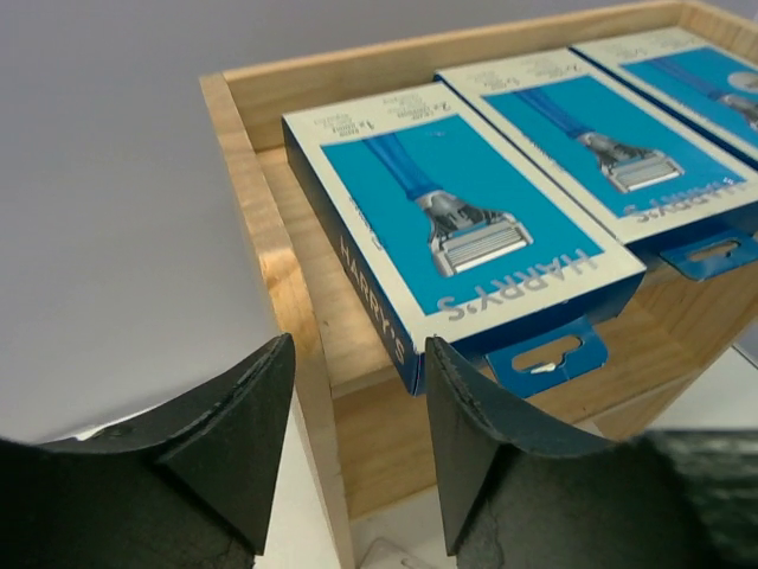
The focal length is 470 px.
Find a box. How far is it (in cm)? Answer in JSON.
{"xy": [462, 248], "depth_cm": 20.8}
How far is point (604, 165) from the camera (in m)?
0.253
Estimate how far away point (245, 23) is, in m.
0.358
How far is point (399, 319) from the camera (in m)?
0.182
